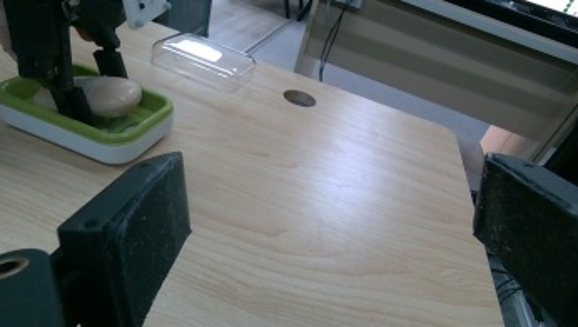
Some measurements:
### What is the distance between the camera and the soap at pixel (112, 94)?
33.5 centimeters

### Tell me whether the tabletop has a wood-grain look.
Yes, it does.

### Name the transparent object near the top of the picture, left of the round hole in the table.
a clear plastic lid

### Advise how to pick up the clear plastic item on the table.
Grip it gently by its sides.

